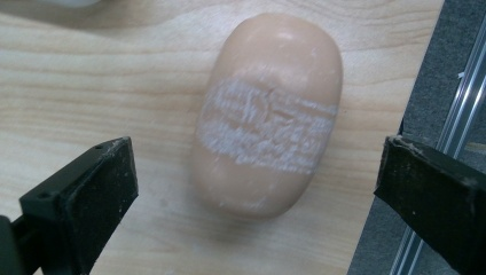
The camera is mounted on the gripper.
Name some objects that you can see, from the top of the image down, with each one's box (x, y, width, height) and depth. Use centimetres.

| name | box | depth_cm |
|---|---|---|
| beige soap bar | [191, 14, 152, 205] | 9.8 |
| clear plastic tube | [390, 16, 96, 259] | 77.3 |

